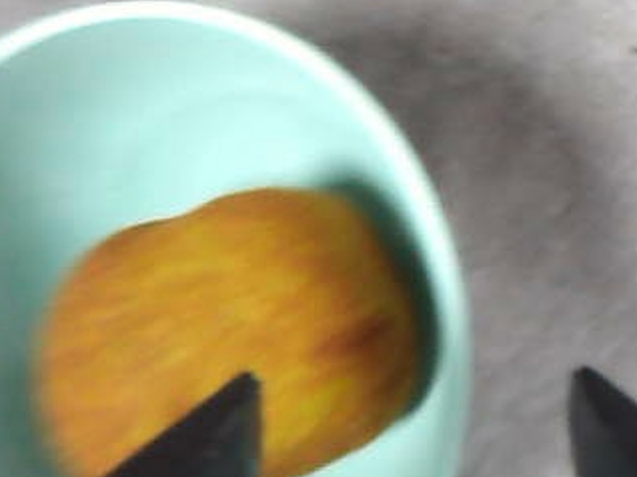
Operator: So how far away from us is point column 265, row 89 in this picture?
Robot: Around 0.171 m
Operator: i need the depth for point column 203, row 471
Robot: Around 0.100 m
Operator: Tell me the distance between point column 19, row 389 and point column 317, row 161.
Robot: Around 0.081 m
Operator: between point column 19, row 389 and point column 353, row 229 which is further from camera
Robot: Point column 19, row 389
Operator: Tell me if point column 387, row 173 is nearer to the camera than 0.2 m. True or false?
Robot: True
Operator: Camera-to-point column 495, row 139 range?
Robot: Around 0.187 m
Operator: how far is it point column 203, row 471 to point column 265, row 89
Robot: Around 0.089 m
